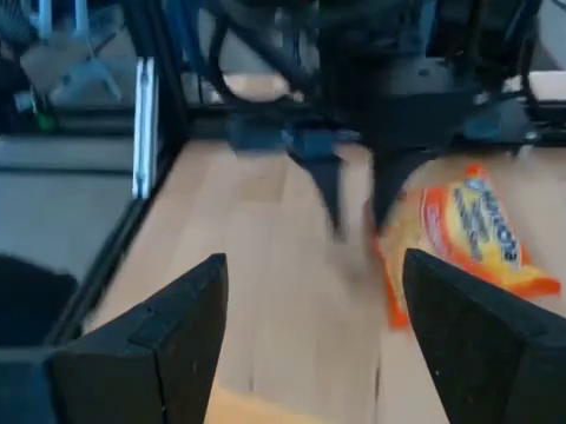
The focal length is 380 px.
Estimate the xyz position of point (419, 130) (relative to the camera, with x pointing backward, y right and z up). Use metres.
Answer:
(-0.205, 0.072, 0.043)

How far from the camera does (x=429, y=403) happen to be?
0.26 metres

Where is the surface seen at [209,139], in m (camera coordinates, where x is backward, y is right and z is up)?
(-0.502, -0.096, 0.094)

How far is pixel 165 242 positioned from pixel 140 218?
0.05 meters

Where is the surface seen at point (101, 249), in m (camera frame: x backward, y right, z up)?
(-0.374, -0.177, -0.036)

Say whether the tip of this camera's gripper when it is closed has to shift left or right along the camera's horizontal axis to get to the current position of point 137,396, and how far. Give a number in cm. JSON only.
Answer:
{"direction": "left", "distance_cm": 2.8}

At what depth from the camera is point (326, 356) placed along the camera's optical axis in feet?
0.93

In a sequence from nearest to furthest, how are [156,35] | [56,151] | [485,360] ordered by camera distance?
[485,360] → [156,35] → [56,151]

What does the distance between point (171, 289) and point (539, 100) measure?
21.05 inches

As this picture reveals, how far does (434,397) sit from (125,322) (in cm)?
25.1

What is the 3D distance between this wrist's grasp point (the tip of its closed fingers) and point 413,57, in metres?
0.15

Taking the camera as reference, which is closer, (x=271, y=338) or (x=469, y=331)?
(x=469, y=331)

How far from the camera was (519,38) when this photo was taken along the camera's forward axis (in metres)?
0.36

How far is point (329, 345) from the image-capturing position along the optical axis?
289mm

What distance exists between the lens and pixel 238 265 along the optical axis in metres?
0.35

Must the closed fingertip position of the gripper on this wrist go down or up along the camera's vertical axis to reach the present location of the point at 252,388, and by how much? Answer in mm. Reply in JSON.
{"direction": "down", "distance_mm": 105}

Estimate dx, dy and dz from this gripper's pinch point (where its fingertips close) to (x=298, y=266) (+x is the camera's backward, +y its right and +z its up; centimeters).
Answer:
(-23.5, 0.6, -3.0)

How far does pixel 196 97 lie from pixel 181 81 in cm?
4.0

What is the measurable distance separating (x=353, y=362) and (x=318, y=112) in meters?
0.18

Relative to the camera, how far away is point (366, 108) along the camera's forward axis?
205 millimetres

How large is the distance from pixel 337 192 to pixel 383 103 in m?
0.09

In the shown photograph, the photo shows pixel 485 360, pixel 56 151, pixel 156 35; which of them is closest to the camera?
pixel 485 360

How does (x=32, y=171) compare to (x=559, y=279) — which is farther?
(x=32, y=171)

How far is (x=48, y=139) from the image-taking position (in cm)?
52.7

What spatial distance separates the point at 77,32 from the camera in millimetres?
2165

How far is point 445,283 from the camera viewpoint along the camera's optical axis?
86 mm

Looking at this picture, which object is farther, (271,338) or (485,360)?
(271,338)
